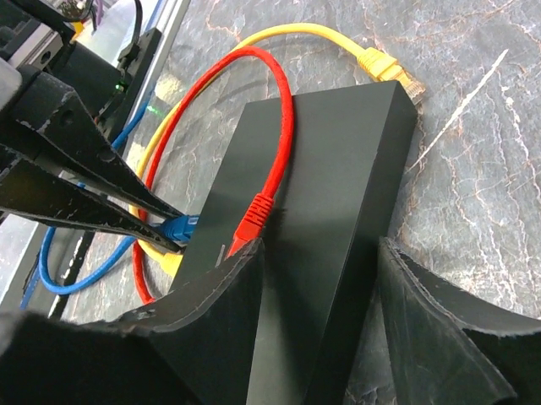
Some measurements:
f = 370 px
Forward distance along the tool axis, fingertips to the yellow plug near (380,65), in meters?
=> 0.087 m along the approach axis.
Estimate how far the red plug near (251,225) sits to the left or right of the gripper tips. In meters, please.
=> Looks like 0.029 m to the left.
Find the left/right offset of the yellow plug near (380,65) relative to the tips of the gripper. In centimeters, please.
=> Probably 3.0 cm to the right.
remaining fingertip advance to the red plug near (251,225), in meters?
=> 0.009 m in the pointing direction.
